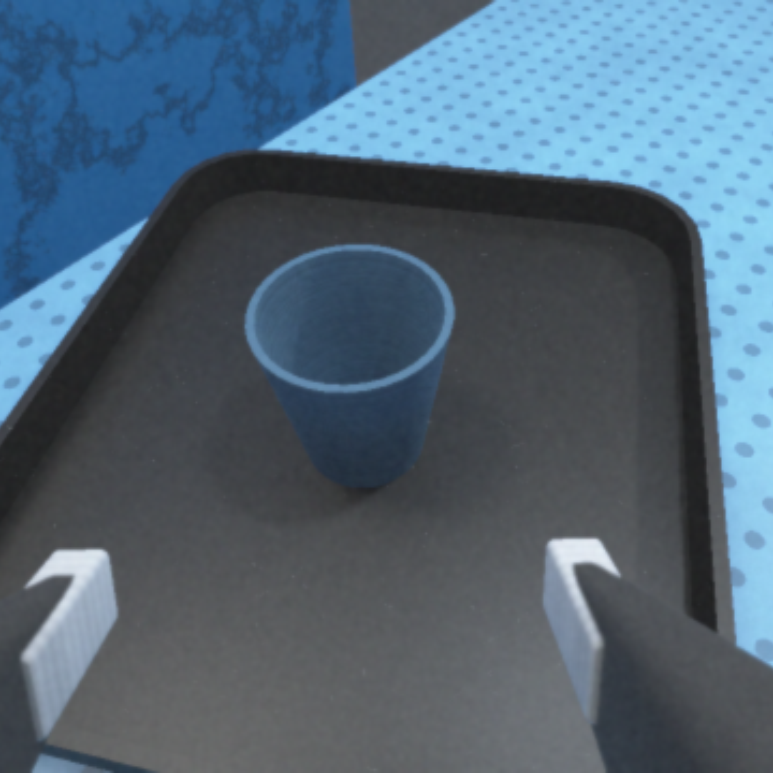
Say whether the tray at (314,567) is left of the gripper. (Y/N)
Answer: Y
I wonder which is closer to the gripper fingertips, point (200,235) or the cup at (355,340).
Answer: My pick is the cup at (355,340).
how much further forward from the fingertips to the tray at (314,567)
Answer in inches.
Answer: The tray at (314,567): 4.8 in.
